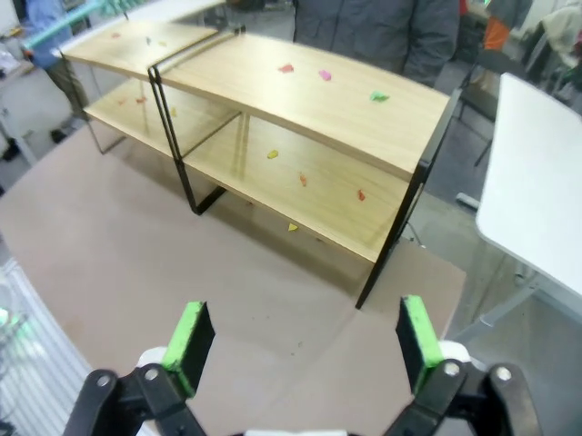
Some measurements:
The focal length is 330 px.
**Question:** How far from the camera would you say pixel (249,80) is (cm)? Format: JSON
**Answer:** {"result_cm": 42.5}

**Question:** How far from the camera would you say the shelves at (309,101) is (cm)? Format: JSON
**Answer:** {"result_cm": 39.3}

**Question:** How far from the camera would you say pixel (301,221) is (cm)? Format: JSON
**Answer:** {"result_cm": 50.5}

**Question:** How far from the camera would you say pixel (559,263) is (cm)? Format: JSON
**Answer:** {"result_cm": 58.3}

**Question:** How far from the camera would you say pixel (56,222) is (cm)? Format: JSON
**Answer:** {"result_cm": 69.4}

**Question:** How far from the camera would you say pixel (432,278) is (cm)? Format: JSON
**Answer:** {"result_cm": 62.8}

